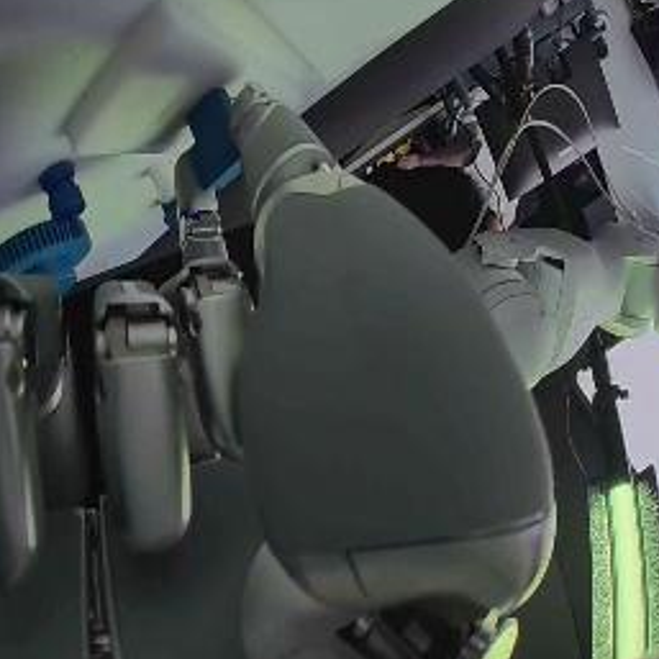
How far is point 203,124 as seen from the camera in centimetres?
11.5

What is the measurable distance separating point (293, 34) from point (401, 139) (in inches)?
59.43

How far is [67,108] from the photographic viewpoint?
75mm

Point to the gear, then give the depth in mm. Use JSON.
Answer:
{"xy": [50, 252], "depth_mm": 124}

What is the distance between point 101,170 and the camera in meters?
0.121

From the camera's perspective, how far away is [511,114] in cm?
62.6

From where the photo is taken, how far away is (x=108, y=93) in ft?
0.247

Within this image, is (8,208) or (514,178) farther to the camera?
(514,178)

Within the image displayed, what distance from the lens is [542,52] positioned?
0.976 m

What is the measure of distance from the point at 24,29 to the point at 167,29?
3.8cm

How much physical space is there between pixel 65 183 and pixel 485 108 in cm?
136.6

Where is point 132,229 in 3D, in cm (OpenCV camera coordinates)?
(-14.4, -5.6, 22.1)

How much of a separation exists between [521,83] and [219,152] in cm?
73.6

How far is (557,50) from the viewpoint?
986 millimetres

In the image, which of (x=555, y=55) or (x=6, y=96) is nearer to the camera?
(x=6, y=96)

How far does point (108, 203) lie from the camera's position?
156 mm

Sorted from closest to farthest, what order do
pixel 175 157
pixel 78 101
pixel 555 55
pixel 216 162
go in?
pixel 78 101
pixel 216 162
pixel 175 157
pixel 555 55

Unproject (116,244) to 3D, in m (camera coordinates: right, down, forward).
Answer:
(-0.164, -0.048, 0.230)
